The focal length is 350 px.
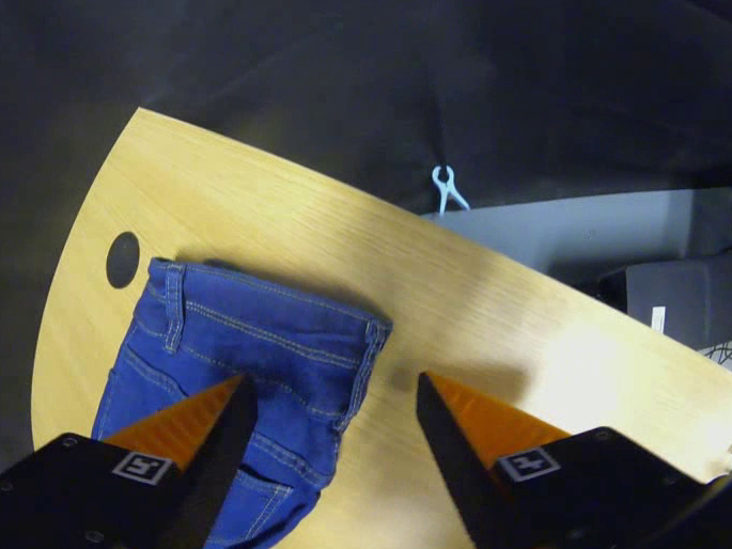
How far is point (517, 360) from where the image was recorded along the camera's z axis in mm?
139

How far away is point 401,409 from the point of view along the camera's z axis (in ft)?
0.501

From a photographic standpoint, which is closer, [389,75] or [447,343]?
[447,343]

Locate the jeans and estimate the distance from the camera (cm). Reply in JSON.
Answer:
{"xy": [262, 348], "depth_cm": 16.1}

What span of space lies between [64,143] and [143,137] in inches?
3.47

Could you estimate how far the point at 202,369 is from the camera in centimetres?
16.7

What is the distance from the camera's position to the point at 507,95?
1.540ft

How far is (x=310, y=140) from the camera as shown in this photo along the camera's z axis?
0.475 metres

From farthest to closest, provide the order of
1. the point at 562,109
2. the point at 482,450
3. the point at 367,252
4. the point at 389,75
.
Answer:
the point at 562,109, the point at 389,75, the point at 367,252, the point at 482,450

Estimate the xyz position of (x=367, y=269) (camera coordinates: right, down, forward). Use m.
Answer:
(0.001, -0.003, 0.167)

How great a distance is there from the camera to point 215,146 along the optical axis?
21.4 cm

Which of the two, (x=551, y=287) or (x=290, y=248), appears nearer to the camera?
(x=551, y=287)

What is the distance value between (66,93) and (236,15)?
7.36 inches

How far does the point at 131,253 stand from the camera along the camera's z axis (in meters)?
0.223

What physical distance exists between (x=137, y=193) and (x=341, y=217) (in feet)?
0.634

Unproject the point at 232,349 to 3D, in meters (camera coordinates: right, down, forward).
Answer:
(-0.068, 0.046, 0.165)

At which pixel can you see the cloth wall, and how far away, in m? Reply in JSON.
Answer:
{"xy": [283, 38], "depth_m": 0.271}

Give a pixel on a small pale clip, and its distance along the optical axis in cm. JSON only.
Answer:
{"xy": [448, 190], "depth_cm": 73.6}

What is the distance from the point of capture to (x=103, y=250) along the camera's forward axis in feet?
0.780

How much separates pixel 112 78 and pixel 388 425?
0.393m
